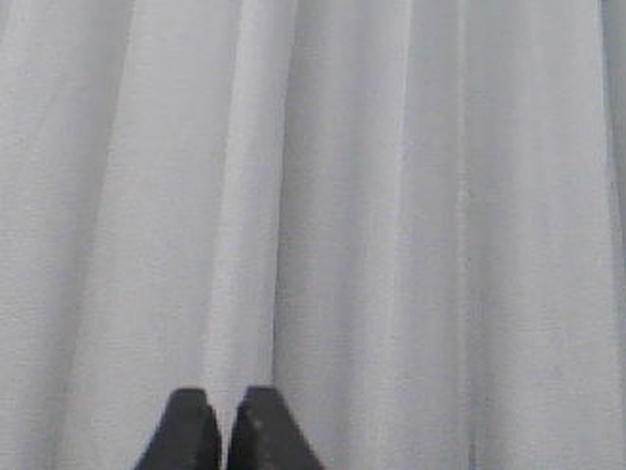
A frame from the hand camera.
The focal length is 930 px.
Query: Camera-to-spot at x=55, y=241 range?
Result: 64.6 cm
Query: Quick one: depth of the spot at x=412, y=235?
Result: 71.1 cm
Query: Tell me the distance from the viewpoint to the spot at x=433, y=23.
Result: 76.1 cm
